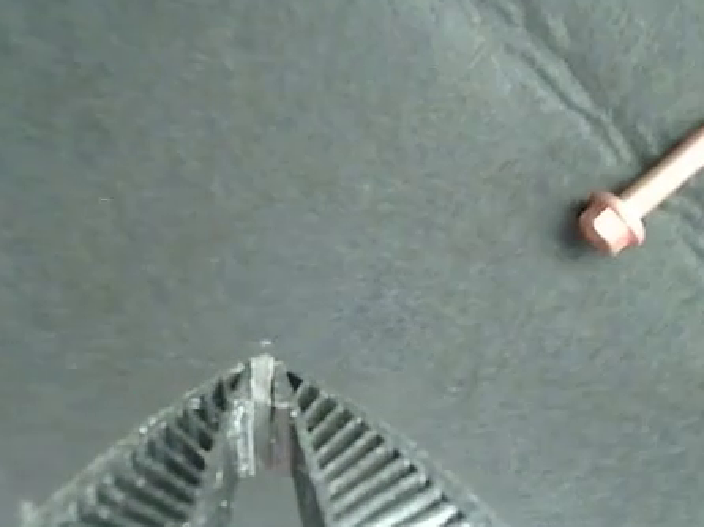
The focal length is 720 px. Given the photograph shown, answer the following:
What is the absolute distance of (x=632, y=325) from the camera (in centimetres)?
23.1

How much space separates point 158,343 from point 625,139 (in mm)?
156

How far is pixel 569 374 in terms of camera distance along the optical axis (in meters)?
0.232

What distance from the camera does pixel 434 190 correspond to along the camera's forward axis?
221 millimetres

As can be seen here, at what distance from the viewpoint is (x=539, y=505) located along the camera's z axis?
23.9 cm

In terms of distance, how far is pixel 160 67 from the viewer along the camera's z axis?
0.212m

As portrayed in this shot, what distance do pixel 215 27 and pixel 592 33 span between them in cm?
11.0

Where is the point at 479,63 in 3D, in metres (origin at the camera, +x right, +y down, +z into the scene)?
(0.037, -0.059, 0.215)

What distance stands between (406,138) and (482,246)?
0.041m

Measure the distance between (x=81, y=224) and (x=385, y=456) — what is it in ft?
0.501

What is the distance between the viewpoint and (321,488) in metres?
0.094

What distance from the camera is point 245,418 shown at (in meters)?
0.114

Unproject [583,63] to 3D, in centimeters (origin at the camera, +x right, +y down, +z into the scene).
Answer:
(6.8, -5.9, 21.6)

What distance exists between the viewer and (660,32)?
217 mm

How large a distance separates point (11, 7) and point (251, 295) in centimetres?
11.0

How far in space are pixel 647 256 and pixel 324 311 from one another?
0.102 metres

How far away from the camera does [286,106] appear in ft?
0.707

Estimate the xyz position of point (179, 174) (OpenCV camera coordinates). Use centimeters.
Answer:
(-5.2, -2.7, 21.7)
